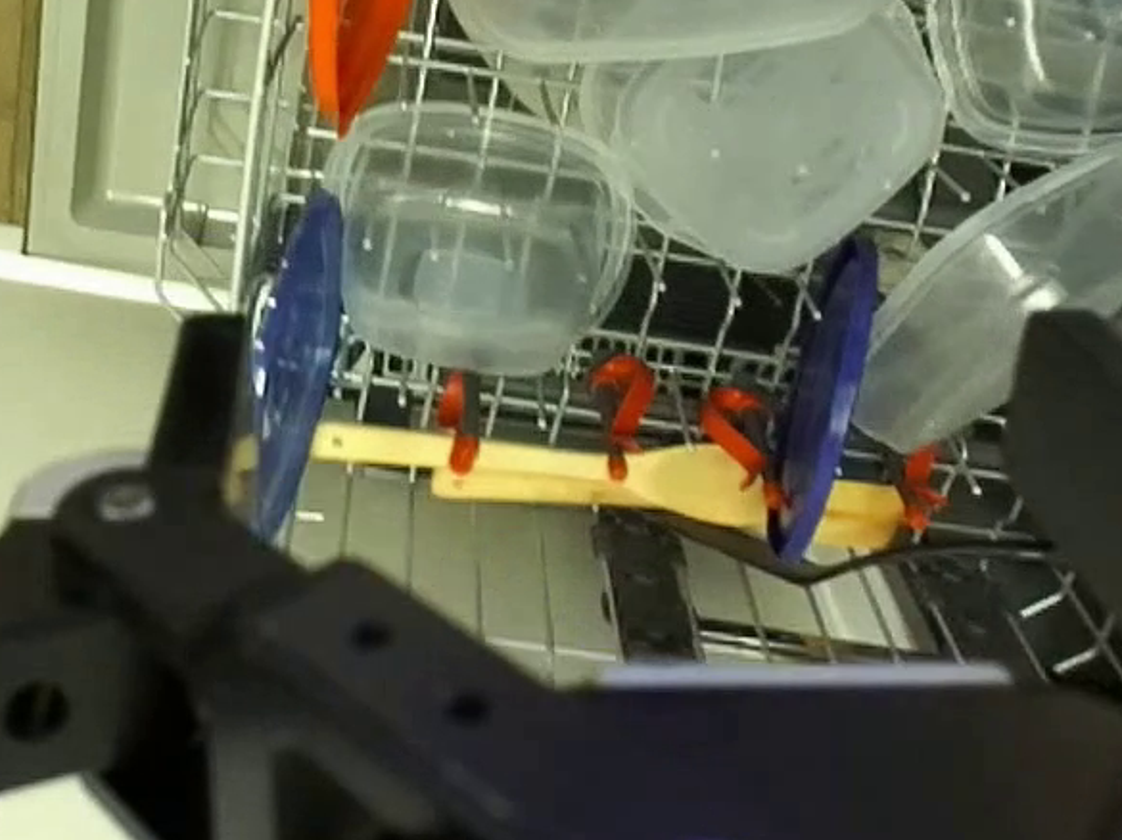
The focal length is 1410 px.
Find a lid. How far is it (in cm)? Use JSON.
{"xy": [852, 279], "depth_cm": 72.8}
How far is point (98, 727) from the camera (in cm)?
11.6
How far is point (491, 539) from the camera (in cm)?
87.4
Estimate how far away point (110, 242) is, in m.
1.22
